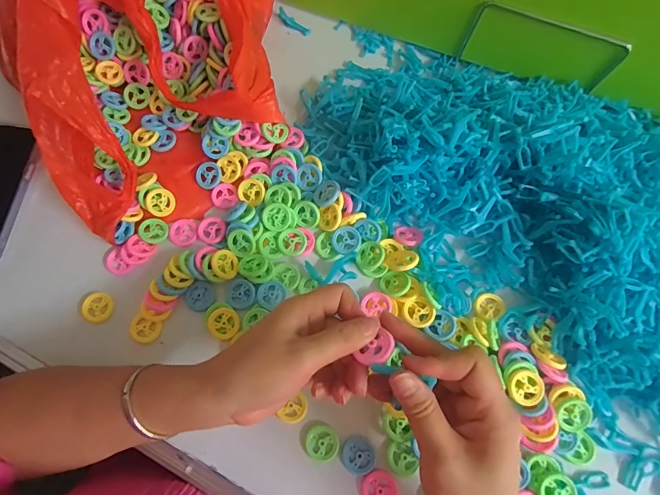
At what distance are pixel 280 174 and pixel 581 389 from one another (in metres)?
0.344

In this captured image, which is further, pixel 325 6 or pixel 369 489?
pixel 325 6

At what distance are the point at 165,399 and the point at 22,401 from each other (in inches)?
4.95

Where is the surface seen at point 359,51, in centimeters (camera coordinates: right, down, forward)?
(3.4, -24.6, 48.5)

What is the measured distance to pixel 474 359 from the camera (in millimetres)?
247

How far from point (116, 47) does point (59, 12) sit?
0.080 meters

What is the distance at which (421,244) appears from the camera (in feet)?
1.277

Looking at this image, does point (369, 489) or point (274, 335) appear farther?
point (369, 489)

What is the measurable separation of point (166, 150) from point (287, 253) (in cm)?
18.6

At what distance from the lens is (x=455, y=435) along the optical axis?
24.4cm

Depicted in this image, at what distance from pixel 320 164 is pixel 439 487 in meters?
0.295

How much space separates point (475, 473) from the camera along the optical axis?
0.762 feet

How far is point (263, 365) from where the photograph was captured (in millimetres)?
239

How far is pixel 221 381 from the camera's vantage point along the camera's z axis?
0.796 feet

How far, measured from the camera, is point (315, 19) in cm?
49.3

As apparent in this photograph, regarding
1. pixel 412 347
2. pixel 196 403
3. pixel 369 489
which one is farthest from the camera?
pixel 369 489

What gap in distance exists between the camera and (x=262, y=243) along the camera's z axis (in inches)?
15.10

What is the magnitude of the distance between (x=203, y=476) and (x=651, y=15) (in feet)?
2.358

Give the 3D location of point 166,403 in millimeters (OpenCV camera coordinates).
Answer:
(-111, 105, 246)

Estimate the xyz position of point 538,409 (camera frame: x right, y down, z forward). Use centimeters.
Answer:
(17.4, 13.7, 34.6)

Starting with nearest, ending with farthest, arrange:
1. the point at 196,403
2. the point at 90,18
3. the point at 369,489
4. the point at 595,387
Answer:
the point at 196,403, the point at 369,489, the point at 595,387, the point at 90,18

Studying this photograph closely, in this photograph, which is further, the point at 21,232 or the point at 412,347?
the point at 21,232

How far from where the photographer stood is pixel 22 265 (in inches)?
14.65
